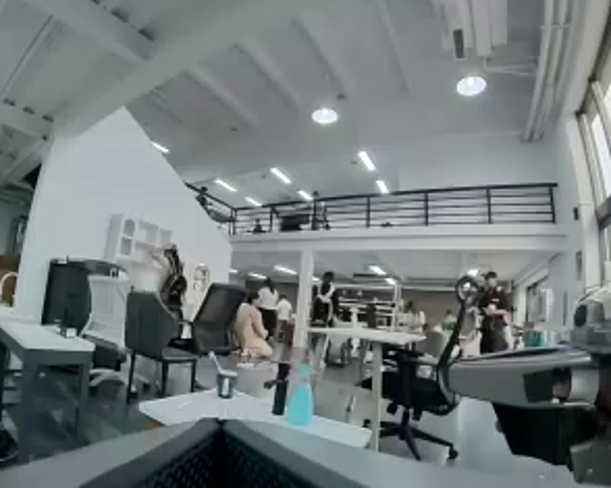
> So how far away from us is the spray bottle at [298, 397] in this picture? Round it. Say it as you would aloud.
Ninety-three centimetres.
> I want the one farther from the camera, the point at [227, 125] or the point at [136, 148].
The point at [227, 125].
> camera to the point at [215, 175] distance pls
Round it. Say it as you would aloud.
Eight hundred sixty-five centimetres.
> How far away from the viewer does the point at [200, 75] sit? Round it. Say it as you would aloud.
Six hundred thirty-eight centimetres.
> From where the camera sits, does the point at [312, 79] lie nearer than the point at [144, 144]? Write 1 for yes and 0 for no.
0
